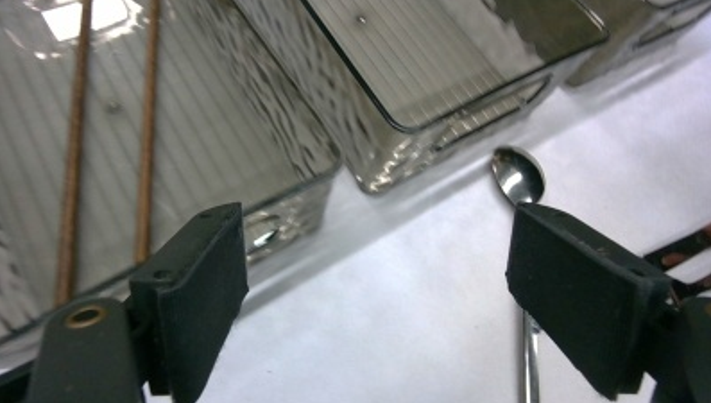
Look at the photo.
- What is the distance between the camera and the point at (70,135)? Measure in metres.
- 0.220 meters
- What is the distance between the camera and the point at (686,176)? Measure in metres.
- 0.292 meters
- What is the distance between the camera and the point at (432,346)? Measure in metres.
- 0.212 meters
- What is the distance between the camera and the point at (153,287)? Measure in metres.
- 0.063 meters
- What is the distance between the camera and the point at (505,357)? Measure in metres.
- 0.217 meters
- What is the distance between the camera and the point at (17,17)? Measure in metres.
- 0.248 meters
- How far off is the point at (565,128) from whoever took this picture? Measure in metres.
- 0.290 meters
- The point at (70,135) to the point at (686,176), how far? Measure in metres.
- 0.419 meters
